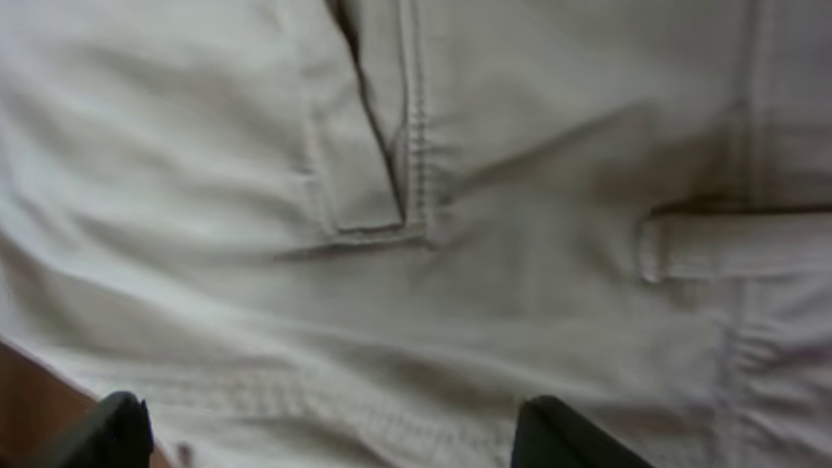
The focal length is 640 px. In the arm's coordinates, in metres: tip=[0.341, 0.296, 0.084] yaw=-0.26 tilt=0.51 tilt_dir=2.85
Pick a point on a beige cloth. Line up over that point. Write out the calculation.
Beige cloth: at (475, 118)
Where the gripper would land: (503, 204)
Gap right in the image: about -0.010 m
Gap up in the image: about 0.022 m
Image right, in the arm's axes = (cos(yaw), sin(yaw)) = (cos(-0.26), sin(-0.26)) = (0.966, -0.257)
Image up, in the arm's axes = (-sin(yaw), cos(yaw)) = (0.257, 0.966)
Move = gap right * image right + gap up * image up = -0.010 * (0.966, -0.257) + 0.022 * (0.257, 0.966) = (-0.004, 0.024) m
Target = tip + move = (0.341, 0.296) + (-0.004, 0.024) = (0.337, 0.320) m
Length of the move = sqrt((-0.004)^2 + 0.024^2) = 0.024 m
Already lined up (within 0.02 m)? 0.024 >= 0.02, so no
